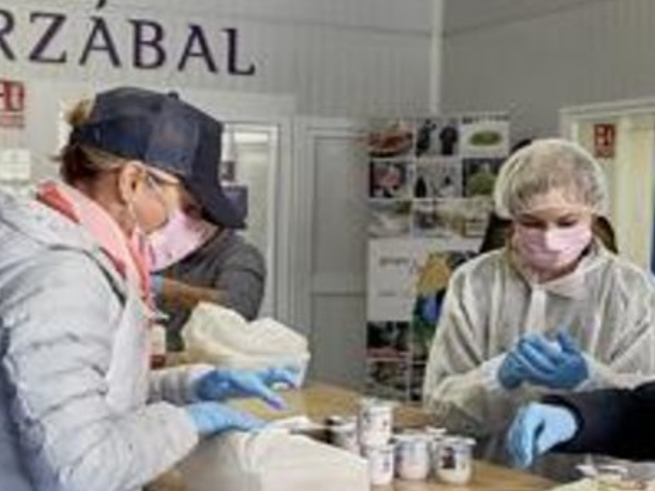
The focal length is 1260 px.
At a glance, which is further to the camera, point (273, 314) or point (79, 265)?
point (273, 314)

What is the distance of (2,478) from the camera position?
1.97 meters

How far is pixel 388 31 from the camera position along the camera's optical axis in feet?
27.3

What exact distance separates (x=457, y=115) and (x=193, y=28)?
173 cm

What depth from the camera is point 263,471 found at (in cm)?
208

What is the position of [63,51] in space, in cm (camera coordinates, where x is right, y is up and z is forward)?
(-156, 115, 741)

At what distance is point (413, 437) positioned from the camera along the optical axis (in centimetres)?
246

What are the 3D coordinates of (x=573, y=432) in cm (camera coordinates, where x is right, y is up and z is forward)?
(37, -28, 190)

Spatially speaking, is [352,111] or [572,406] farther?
[352,111]

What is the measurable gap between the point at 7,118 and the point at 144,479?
18.6ft

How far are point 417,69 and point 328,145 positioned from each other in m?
0.84

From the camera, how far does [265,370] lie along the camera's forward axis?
8.37ft

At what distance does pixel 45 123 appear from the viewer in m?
7.38

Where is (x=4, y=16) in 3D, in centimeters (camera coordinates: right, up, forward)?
(-187, 133, 722)

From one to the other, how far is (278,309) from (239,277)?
3.55 meters

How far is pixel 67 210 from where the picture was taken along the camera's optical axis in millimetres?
2043

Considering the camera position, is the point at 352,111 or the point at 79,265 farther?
the point at 352,111

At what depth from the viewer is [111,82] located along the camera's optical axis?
7.56 metres

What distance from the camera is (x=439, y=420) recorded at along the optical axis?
294 centimetres

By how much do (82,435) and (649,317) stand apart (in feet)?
5.20

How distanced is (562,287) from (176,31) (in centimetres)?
507
